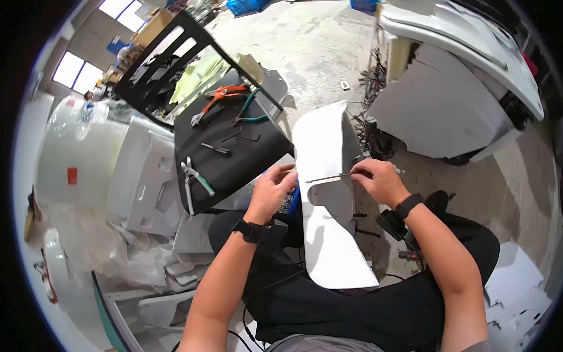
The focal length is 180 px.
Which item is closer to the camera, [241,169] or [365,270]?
[365,270]

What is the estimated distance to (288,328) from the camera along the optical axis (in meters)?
0.30

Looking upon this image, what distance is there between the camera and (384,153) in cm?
75.4

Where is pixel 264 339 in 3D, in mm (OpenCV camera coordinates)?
(-50, 385, 308)

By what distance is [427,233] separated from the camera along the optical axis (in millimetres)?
218

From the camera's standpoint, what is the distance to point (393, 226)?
0.30 metres

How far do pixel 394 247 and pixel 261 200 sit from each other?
2.196 feet

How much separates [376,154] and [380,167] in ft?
1.79

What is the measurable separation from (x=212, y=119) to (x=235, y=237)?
0.42m

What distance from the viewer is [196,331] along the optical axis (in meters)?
0.21

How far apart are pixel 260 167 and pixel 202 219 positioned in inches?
15.08

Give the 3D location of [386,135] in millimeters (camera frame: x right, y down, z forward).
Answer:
(482, -193, 738)

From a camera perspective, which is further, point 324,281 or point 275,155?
point 275,155

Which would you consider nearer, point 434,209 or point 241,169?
point 241,169

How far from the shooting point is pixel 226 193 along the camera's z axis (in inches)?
19.36

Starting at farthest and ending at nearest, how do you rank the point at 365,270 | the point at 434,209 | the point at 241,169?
1. the point at 434,209
2. the point at 241,169
3. the point at 365,270

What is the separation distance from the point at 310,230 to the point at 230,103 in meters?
0.45

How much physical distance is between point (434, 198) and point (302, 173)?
1.975 feet

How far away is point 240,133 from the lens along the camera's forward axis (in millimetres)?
514

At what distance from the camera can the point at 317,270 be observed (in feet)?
1.25

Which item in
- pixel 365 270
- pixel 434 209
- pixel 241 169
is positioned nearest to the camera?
pixel 365 270

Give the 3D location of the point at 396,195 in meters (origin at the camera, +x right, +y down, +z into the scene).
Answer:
(0.207, 0.034, 0.285)

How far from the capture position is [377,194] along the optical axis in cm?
30.8
